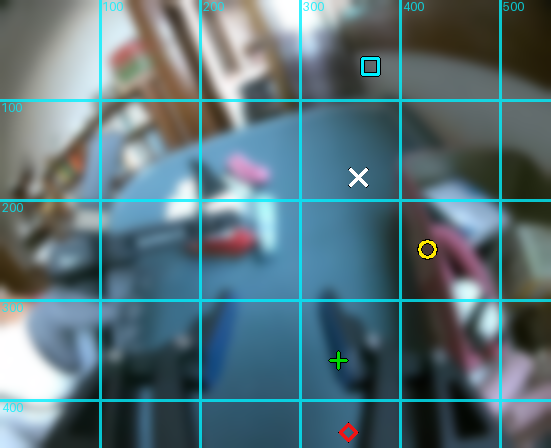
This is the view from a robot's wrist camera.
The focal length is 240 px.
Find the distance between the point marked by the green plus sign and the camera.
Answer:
72 mm.
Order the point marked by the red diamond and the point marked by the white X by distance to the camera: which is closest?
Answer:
The point marked by the red diamond.
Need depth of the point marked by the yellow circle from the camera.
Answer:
132 mm.
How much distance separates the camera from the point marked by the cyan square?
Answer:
533 mm.
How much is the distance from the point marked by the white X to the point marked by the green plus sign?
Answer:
255 mm.
